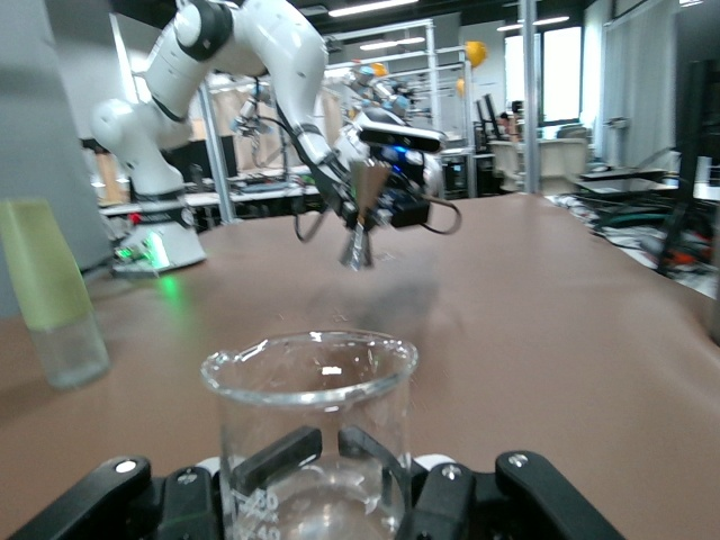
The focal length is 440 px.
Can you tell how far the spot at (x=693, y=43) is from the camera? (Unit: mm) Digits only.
909
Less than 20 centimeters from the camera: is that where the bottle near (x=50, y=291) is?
nope
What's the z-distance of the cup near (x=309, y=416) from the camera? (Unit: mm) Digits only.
90
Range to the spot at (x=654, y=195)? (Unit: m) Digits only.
1.086
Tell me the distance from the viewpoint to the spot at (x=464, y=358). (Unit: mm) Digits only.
502
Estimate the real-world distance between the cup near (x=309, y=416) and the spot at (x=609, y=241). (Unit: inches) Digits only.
37.3
